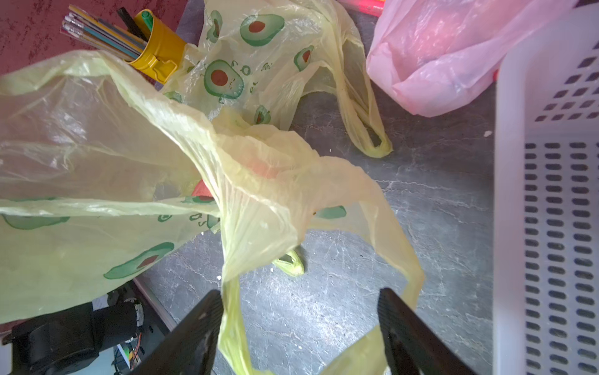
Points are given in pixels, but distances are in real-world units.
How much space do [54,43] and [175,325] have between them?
55.5cm

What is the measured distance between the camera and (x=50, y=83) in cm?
11.8

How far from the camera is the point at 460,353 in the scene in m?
0.204

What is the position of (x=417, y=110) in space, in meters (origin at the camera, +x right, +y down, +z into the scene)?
(0.117, -0.066, 0.202)

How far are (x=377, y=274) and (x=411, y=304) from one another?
0.364ft

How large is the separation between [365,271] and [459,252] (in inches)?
3.86

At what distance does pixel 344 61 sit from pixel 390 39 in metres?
0.097

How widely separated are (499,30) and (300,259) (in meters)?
0.271

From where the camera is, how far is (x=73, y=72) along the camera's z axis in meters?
0.117

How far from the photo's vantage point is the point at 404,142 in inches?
10.06

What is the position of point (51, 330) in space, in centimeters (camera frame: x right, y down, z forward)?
(-34.2, 19.1, 29.4)

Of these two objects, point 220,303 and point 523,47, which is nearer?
point 220,303

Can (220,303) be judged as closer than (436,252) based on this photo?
Yes

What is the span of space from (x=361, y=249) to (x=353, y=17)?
0.305m

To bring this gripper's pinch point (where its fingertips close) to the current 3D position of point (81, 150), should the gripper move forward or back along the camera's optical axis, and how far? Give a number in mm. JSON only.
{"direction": "forward", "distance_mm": 39}

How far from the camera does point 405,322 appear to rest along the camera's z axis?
7.5cm

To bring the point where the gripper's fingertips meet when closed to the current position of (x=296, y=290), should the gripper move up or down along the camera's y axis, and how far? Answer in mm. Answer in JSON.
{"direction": "down", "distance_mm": 84}

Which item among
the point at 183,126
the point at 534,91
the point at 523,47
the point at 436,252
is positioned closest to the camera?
the point at 183,126

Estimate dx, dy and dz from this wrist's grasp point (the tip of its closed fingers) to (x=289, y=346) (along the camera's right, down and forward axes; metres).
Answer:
(-0.009, 0.149, 0.182)

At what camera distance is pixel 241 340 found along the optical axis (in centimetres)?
10.3

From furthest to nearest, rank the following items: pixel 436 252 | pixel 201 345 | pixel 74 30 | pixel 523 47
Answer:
pixel 74 30
pixel 436 252
pixel 523 47
pixel 201 345

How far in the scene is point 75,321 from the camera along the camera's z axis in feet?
1.031

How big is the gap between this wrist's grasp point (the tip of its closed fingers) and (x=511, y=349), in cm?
12.6

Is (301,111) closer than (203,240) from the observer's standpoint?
Yes

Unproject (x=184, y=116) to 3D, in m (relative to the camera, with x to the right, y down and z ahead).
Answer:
(-0.055, -0.031, 0.104)

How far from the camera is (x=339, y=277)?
26.4cm

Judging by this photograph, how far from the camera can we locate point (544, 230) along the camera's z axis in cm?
18.9
